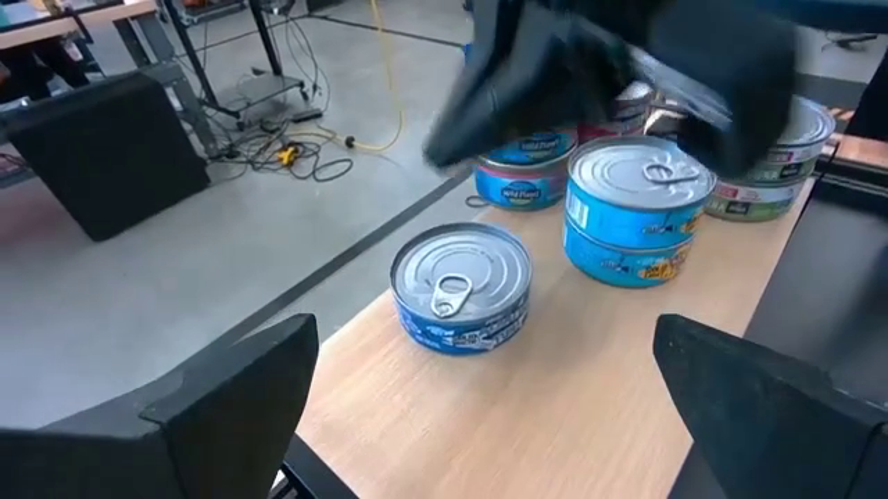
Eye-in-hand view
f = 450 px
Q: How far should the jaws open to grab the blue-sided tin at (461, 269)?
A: Around 8 cm
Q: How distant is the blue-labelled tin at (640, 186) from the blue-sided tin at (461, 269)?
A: Around 12 cm
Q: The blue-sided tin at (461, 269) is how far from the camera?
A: Around 27 cm
